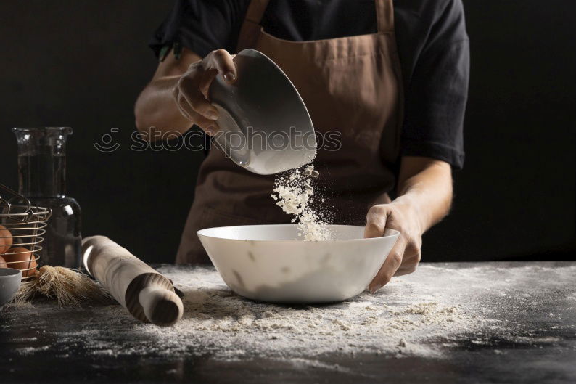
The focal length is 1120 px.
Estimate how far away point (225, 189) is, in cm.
199.4
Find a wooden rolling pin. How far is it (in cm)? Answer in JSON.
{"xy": [132, 282], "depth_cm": 131.5}
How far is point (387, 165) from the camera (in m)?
2.023
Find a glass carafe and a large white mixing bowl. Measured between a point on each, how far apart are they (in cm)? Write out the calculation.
Glass carafe: at (51, 191), depth ~ 161.1 cm
Large white mixing bowl: at (296, 262), depth ~ 137.5 cm
Offset in the image plane ~ 34.5 cm
Depth offset = 161.1 - 137.5 = 23.6 cm
Total distance = sqrt(offset in the image plane**2 + depth offset**2) = sqrt(34.5**2 + 23.6**2) = 41.8 cm
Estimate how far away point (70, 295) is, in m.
1.417
